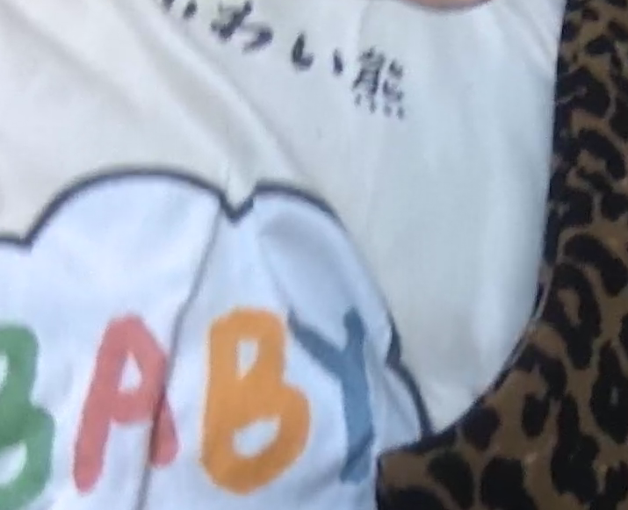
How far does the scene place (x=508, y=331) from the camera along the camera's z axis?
0.580 feet

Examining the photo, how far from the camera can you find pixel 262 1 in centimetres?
18.7

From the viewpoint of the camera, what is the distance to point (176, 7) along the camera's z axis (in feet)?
0.57

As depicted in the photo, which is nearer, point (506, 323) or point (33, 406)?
point (33, 406)

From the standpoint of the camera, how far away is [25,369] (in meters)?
0.13

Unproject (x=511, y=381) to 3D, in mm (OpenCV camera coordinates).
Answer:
(53, 34, 166)

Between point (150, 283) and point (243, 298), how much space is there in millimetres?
23

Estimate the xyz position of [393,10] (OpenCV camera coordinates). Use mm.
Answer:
(23, -83, 205)

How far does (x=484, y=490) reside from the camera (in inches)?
6.00

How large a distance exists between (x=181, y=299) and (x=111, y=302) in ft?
0.06

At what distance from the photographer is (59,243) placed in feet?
0.48

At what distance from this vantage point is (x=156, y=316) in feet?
0.48

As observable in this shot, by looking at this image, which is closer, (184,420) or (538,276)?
(184,420)

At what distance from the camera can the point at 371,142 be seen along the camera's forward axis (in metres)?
0.18

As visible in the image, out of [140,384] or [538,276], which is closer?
[140,384]

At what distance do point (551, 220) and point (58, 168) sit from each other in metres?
0.14

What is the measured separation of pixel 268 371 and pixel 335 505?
3.6cm

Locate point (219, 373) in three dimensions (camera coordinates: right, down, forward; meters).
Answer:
(-0.022, 0.027, 0.148)

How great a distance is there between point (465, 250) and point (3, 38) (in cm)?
14.4

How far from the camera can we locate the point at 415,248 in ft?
0.57

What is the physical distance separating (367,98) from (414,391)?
0.09 meters
